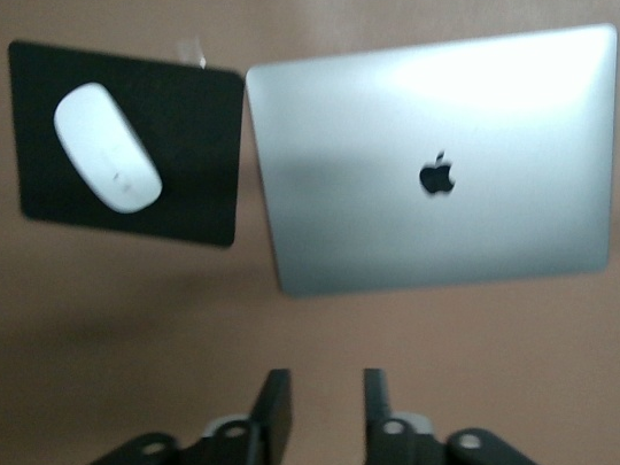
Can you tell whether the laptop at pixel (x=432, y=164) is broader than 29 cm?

nope

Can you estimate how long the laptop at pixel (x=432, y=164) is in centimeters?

30.4 cm

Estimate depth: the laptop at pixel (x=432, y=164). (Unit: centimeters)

38.7 cm

